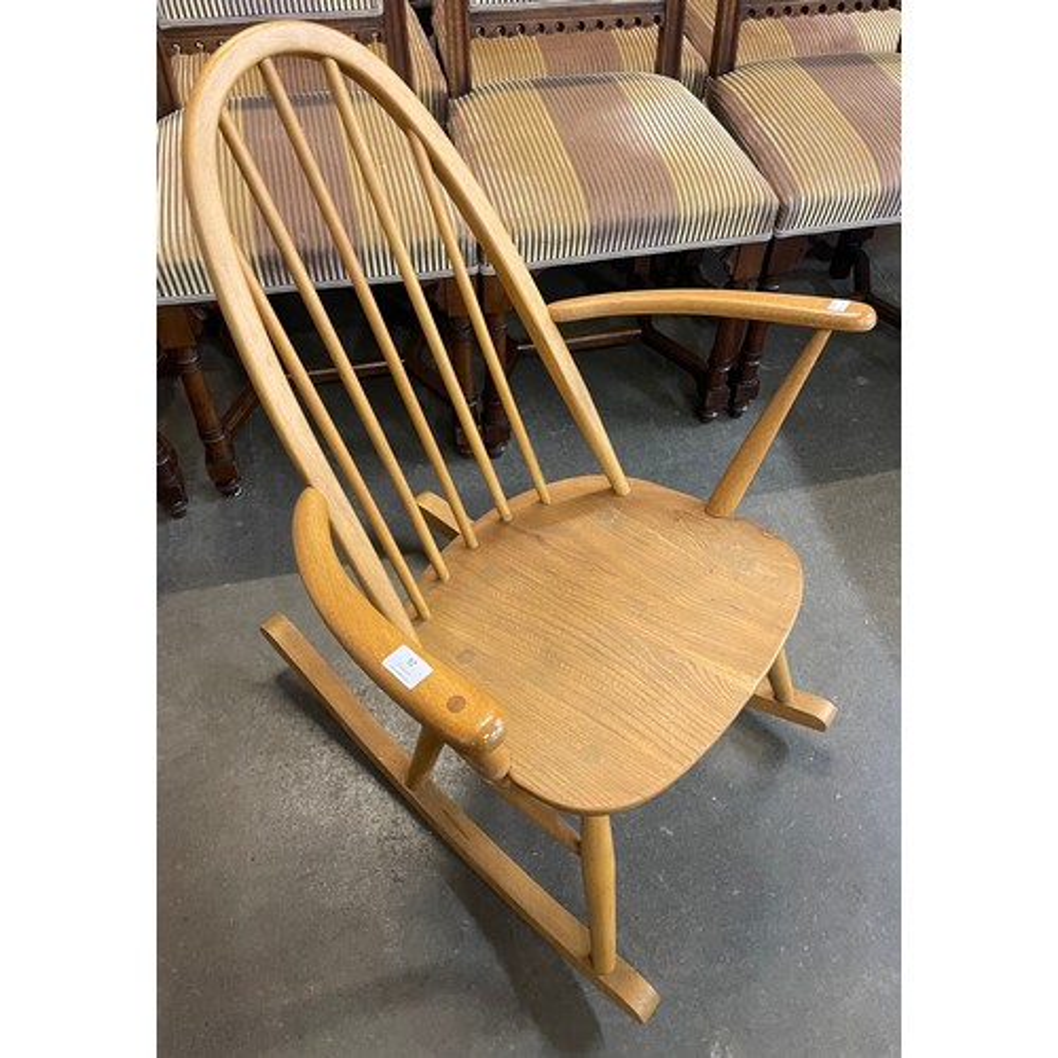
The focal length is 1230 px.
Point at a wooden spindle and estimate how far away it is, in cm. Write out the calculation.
Pixel: (375, 322)
Edge pixels: (269, 60), (439, 576)
Span in the image = √((439 − 269)² + (576 − 60)²) = 543 px
True span ≈ 53.8 cm
Depth = focal length × true span ÷ span in the image = 1230 × 53.8 ÷ 543 = 121.9 cm
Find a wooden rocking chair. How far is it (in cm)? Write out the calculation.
Pixel: (523, 580)
Edge pixels: (252, 30), (650, 1012)
Span in the image = √((650 − 252)² + (1012 − 30)²) = 1060 px
True span ≈ 108.4 cm
Depth = focal length × true span ÷ span in the image = 1230 × 108.4 ÷ 1060 = 125.8 cm
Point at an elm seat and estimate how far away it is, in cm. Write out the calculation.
Pixel: (640, 637)
Edge pixels: (449, 663), (800, 591)
Span in the image = √((800 − 449)² + (663 − 591)²) = 358 px
True span ≈ 37.1 cm
Depth = focal length × true span ÷ span in the image = 1230 × 37.1 ÷ 358 = 127.5 cm
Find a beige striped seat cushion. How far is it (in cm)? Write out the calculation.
Pixel: (608, 168)
Edge pixels: (451, 134), (773, 202)
Span in the image = √((773 − 451)² + (202 − 134)²) = 329 px
True span ≈ 45.5 cm
Depth = focal length × true span ÷ span in the image = 1230 × 45.5 ÷ 329 = 170.1 cm
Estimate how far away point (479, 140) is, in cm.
170.1
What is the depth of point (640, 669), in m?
1.230
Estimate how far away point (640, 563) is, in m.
1.325
